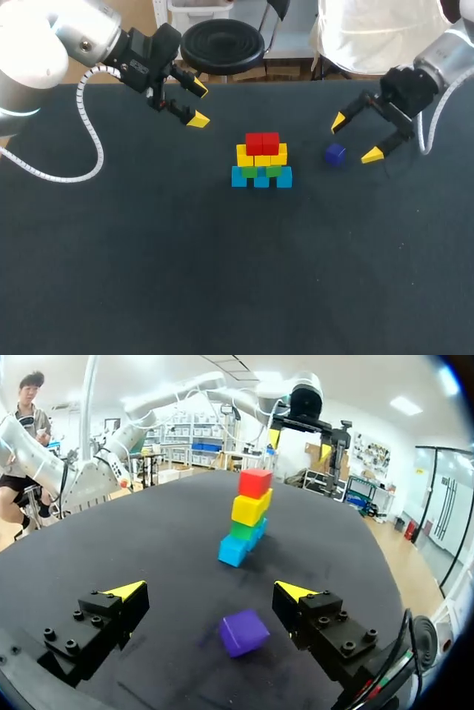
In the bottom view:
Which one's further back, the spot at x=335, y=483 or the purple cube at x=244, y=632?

the spot at x=335, y=483

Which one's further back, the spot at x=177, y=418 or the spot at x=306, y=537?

the spot at x=177, y=418

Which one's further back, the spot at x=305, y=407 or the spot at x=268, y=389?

the spot at x=268, y=389

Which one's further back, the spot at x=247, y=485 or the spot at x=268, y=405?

the spot at x=268, y=405

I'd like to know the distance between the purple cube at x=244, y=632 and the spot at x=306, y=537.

27 centimetres

